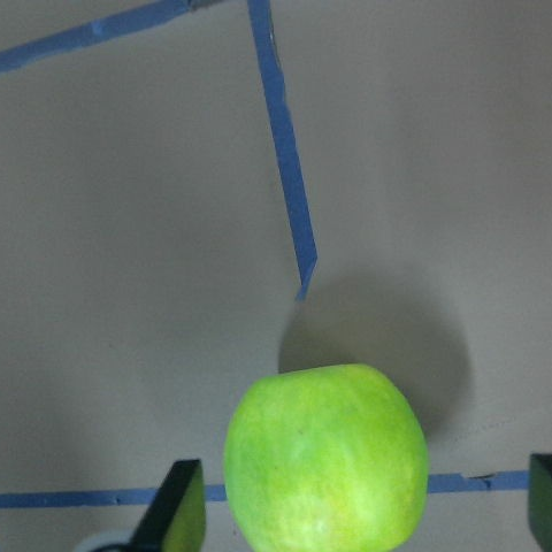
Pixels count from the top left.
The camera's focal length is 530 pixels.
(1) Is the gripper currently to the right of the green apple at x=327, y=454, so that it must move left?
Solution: yep
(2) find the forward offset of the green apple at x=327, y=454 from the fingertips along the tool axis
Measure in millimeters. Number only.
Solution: 34
